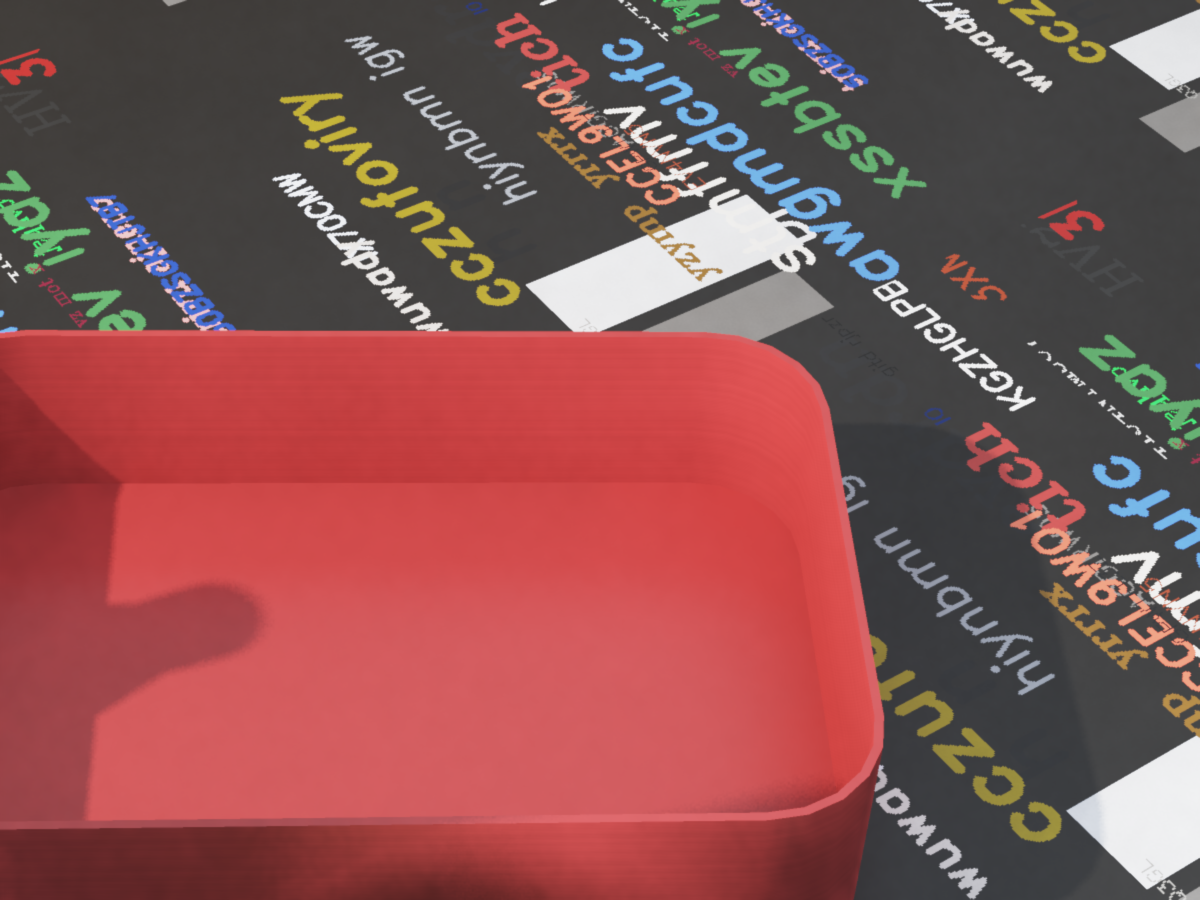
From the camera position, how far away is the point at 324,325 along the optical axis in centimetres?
99.8

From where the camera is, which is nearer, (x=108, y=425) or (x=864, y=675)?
(x=864, y=675)

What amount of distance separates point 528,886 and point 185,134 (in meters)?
0.421

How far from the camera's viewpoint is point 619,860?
29.96 inches

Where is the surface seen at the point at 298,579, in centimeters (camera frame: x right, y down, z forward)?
(-9.9, 4.3, 90.1)

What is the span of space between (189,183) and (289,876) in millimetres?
377

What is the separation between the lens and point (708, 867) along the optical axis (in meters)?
0.766

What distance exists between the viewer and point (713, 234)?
1049 millimetres

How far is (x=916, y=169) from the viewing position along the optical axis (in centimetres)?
108.6

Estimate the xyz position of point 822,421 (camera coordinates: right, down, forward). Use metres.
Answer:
(0.071, -0.009, 0.874)

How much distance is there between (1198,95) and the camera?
1.134 metres

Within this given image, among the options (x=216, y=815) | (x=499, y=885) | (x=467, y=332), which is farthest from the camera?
(x=467, y=332)

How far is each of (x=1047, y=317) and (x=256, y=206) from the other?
303 mm

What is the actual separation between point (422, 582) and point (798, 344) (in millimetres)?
186

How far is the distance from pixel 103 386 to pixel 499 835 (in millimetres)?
237

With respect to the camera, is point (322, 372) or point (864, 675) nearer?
point (864, 675)

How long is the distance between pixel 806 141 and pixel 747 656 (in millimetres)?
285

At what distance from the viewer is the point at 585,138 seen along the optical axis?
42.88 inches

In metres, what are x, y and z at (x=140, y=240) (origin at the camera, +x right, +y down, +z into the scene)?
(-0.172, -0.079, 1.028)

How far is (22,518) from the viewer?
35.99 inches

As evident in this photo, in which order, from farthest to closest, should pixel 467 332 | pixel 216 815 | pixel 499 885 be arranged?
pixel 467 332, pixel 216 815, pixel 499 885

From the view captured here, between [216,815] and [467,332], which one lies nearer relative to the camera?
[216,815]

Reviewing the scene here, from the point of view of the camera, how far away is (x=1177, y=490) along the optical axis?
0.959m
